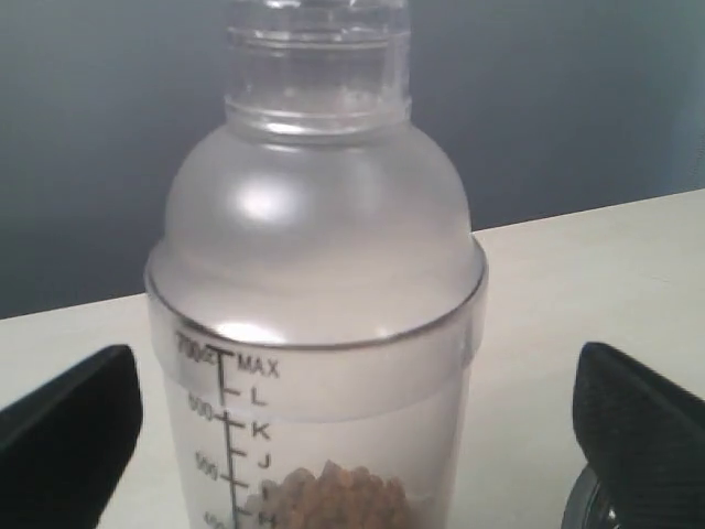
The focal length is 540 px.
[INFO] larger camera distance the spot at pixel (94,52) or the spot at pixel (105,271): The spot at pixel (105,271).
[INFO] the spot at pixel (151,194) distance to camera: 74 centimeters.
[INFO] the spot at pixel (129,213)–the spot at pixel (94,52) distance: 21 centimeters.
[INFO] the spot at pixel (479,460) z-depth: 28 centimeters.
